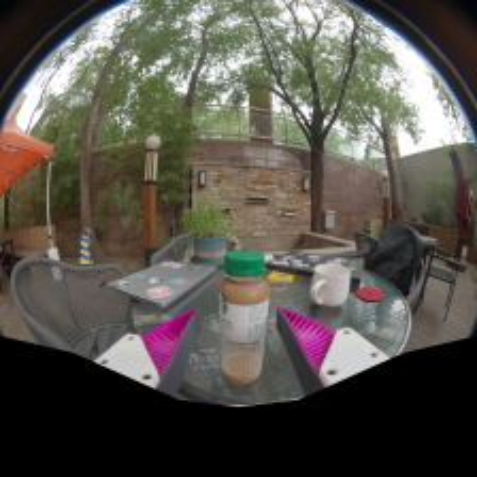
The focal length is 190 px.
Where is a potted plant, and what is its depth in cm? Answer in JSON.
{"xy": [211, 226], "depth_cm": 65.5}
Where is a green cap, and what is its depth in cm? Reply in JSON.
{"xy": [239, 262], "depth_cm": 18.2}
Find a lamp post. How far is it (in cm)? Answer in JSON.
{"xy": [150, 190], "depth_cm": 227.3}
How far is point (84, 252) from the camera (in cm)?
205.5
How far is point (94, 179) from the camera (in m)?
2.379
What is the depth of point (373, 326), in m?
0.264
